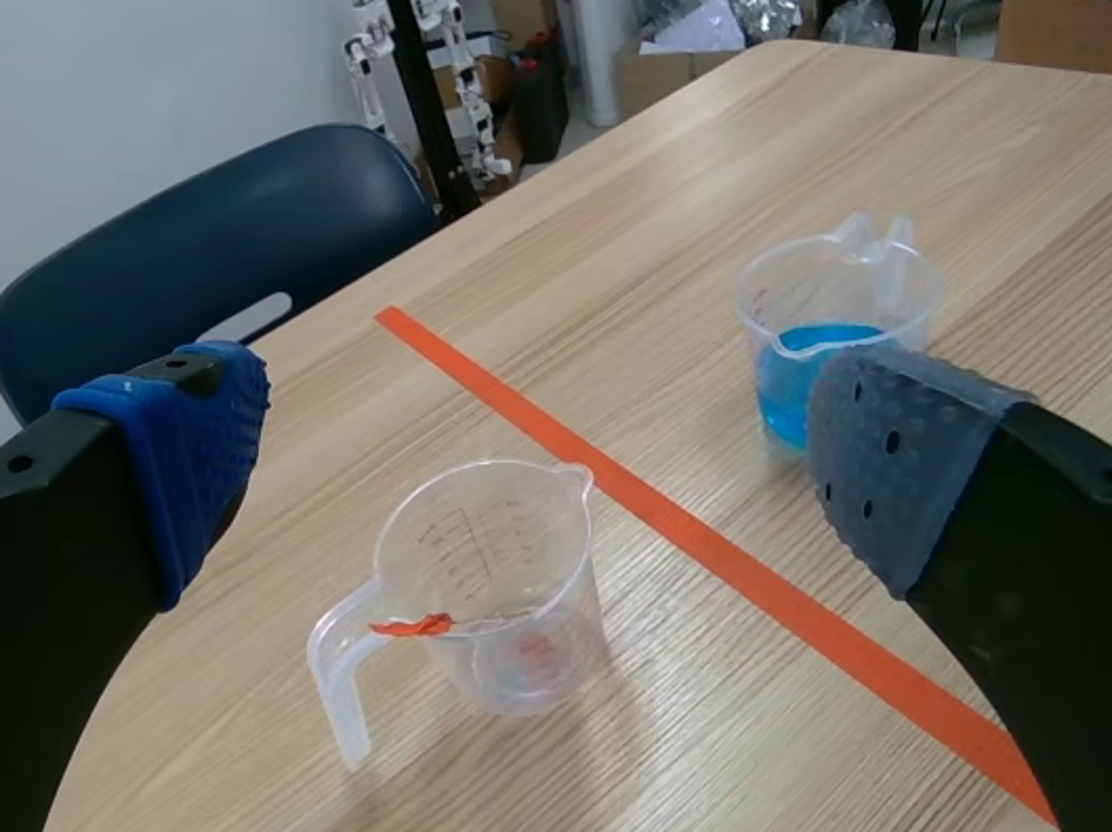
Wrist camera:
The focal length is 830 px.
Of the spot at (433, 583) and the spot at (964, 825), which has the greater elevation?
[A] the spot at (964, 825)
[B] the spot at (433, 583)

B

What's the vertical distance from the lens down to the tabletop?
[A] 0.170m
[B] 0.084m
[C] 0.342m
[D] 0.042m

C

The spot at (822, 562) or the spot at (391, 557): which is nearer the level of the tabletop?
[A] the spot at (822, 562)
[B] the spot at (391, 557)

A

